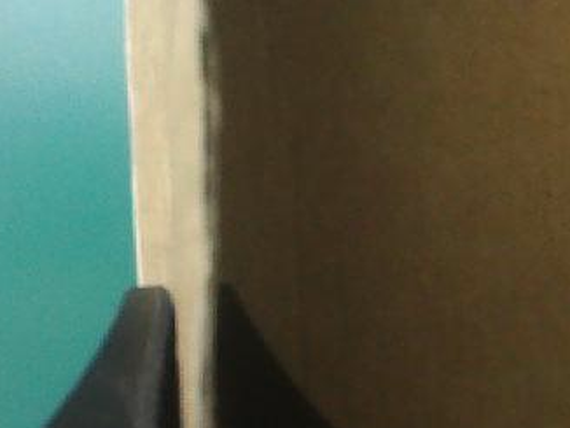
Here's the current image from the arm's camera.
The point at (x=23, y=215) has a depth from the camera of 43 centimeters.
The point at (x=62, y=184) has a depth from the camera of 41 centimeters.
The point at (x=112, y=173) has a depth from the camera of 39 centimeters.
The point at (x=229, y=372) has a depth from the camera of 9 centimeters.
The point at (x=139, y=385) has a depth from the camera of 9 centimeters.
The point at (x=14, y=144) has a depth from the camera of 43 centimeters.
